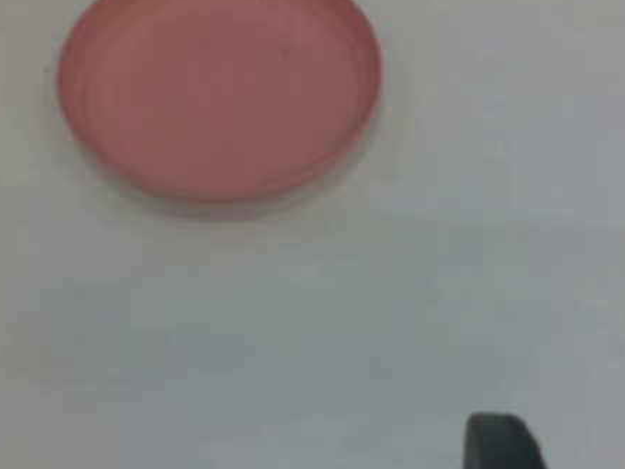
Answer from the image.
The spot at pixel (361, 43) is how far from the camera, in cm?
about 57.1 cm
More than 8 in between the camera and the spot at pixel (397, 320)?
yes
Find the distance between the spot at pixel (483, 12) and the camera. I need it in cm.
about 60.2 cm
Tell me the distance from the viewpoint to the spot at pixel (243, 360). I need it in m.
about 0.464 m
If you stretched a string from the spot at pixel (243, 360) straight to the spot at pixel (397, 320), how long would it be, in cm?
about 8.7 cm
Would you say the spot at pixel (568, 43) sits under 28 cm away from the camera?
no
